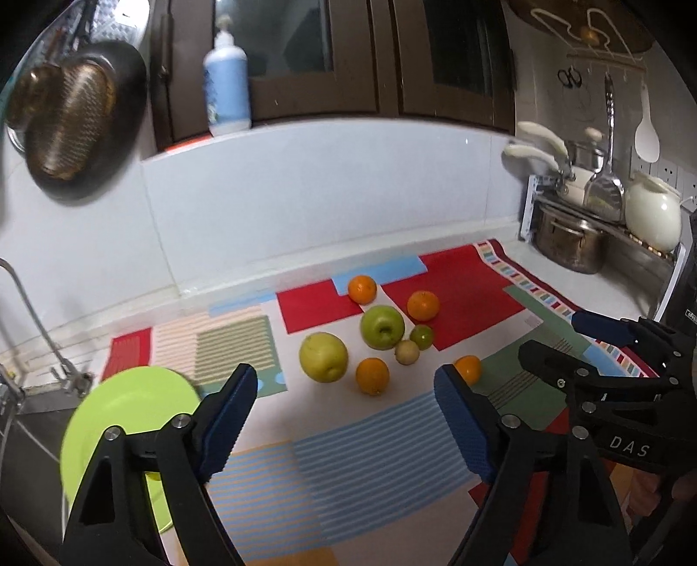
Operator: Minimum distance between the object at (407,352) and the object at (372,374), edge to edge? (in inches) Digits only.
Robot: 1.0
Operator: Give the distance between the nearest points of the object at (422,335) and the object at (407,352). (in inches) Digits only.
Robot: 0.5
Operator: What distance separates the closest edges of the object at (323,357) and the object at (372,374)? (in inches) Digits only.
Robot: 0.4
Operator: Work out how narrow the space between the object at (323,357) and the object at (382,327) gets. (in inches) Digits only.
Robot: 1.4
